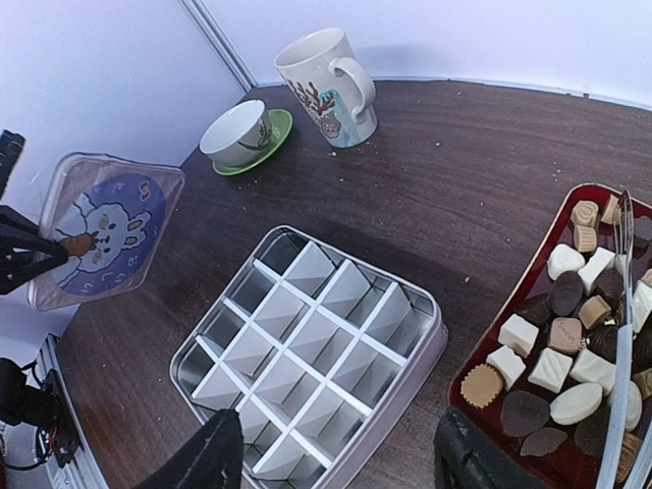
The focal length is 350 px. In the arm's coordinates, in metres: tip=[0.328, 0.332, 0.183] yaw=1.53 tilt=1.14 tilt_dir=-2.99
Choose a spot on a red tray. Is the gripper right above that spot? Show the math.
Red tray: at (564, 469)
Going straight down, the gripper lands at: (429, 452)
Offset right in the image ≈ 0.095 m
Offset up in the image ≈ -0.034 m
Image right, in the arm's axes = (cos(yaw), sin(yaw)) = (cos(1.53), sin(1.53)) = (0.041, 0.999)
Image up, in the arm's axes = (-sin(yaw), cos(yaw)) = (-0.999, 0.041)
Move = offset right × image right + offset up × image up = 0.095 × (0.041, 0.999) + (-0.034) × (-0.999, 0.041) = (0.038, 0.094) m
New position = tip + move = (0.328, 0.332) + (0.038, 0.094) = (0.366, 0.426) m
Length of the move = √(0.038² + 0.094²) = 0.101 m
Lined up (within 0.02 m)? 0.101 ≥ 0.02, so no
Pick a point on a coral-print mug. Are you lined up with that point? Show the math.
Coral-print mug: at (318, 65)
Going straight down, the gripper lands at: (429, 452)
Offset right in the image ≈ -0.026 m
Offset up in the image ≈ 0.346 m
Image right, in the arm's axes = (cos(yaw), sin(yaw)) = (cos(1.53), sin(1.53)) = (0.041, 0.999)
Image up, in the arm's axes = (-sin(yaw), cos(yaw)) = (-0.999, 0.041)
Move = offset right × image right + offset up × image up = -0.026 × (0.041, 0.999) + 0.346 × (-0.999, 0.041) = (-0.347, -0.012) m
New position = tip + move = (0.328, 0.332) + (-0.347, -0.012) = (-0.019, 0.320) m
Length of the move = √((-0.347)² + (-0.012)²) = 0.347 m
Lined up (within 0.02 m)? 0.347 ≥ 0.02, so no
